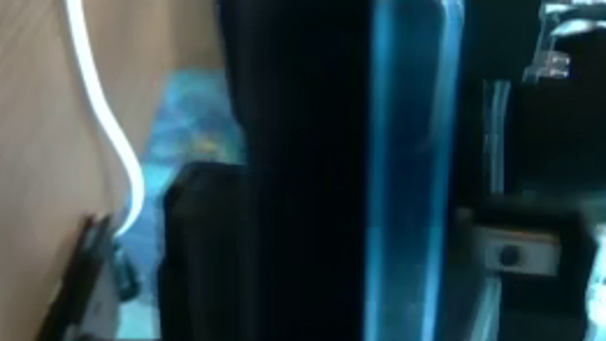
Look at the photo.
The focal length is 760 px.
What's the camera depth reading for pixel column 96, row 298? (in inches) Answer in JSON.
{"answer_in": 21.1}

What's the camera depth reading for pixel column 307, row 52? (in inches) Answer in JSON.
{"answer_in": 1.8}

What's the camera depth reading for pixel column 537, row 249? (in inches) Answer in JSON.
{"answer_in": 6.7}

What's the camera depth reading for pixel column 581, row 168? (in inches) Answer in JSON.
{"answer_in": 8.7}

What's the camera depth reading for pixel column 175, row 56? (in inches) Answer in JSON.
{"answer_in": 37.8}

